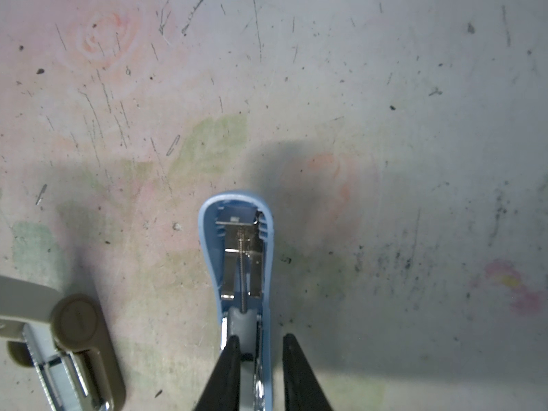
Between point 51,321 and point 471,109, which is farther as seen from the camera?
point 471,109

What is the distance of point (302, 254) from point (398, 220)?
48mm

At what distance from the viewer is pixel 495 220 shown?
113 millimetres

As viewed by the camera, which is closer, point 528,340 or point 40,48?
point 528,340

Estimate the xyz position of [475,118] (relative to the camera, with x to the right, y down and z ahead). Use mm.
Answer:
(94, -38, 117)

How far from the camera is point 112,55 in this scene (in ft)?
0.43

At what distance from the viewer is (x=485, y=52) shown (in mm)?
119

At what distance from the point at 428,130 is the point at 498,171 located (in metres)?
0.04

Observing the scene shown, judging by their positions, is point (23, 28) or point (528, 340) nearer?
point (528, 340)

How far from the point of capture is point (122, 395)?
114mm

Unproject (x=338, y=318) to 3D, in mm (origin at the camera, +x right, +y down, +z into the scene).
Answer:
(31, 52, 114)

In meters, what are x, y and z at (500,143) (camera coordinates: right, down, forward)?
(0.104, -0.027, 0.116)

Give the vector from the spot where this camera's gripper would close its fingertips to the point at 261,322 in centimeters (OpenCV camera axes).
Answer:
(0.2, -0.5, 0.9)

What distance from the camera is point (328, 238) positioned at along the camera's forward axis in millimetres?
117

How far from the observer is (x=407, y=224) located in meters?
0.12

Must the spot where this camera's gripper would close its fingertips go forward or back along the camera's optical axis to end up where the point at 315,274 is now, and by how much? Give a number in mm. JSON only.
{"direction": "forward", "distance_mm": 24}

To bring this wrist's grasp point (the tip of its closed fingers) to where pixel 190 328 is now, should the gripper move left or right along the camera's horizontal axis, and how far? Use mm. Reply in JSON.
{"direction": "left", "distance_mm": 37}

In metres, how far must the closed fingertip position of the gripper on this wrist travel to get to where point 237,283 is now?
0.03

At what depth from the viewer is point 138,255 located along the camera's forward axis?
0.12 metres

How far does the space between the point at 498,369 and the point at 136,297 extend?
0.586 feet

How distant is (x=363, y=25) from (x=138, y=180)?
0.14 metres

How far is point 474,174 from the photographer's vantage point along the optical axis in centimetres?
11.5

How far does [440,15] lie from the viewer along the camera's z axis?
0.12 meters

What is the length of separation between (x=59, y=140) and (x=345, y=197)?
0.17m
